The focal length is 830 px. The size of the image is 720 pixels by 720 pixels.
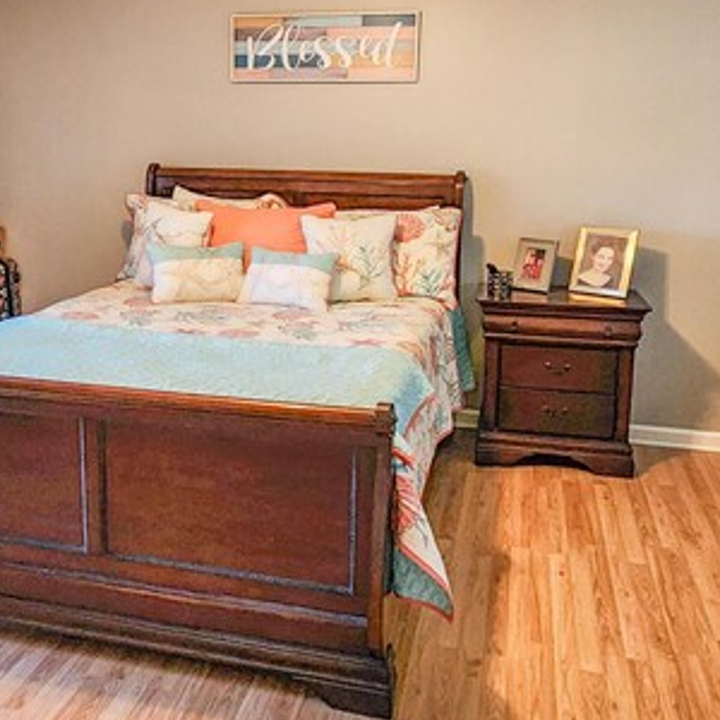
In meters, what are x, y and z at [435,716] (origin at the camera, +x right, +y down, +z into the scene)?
(0.19, 0.93, 2.33)

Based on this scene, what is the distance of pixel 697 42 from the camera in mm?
3875

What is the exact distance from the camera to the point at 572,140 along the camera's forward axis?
4.09m

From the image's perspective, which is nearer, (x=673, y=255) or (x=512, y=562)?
(x=512, y=562)

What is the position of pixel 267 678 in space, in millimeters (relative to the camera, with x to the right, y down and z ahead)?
(-267, 881, 2438)

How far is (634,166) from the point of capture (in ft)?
13.3

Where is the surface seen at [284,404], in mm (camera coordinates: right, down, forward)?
(-203, 108, 2202)

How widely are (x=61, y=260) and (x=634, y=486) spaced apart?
3321mm

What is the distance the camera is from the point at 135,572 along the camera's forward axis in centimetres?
242

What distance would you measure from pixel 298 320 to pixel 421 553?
1.38 meters

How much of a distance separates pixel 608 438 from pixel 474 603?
138 centimetres

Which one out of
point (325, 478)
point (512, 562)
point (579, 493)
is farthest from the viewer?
point (579, 493)

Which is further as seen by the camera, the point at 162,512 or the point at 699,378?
the point at 699,378

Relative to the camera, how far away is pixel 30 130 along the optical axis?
15.2 feet

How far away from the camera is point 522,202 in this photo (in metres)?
4.20

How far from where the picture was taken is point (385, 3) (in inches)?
161

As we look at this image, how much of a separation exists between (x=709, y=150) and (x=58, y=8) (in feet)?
11.5

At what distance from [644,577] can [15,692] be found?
2073 millimetres

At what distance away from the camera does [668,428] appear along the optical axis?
14.2 feet

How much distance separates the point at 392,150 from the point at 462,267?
27.9 inches

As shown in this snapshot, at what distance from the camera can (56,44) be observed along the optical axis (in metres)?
4.47

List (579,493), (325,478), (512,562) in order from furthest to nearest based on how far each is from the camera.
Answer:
(579,493) > (512,562) > (325,478)

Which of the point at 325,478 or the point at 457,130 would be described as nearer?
the point at 325,478
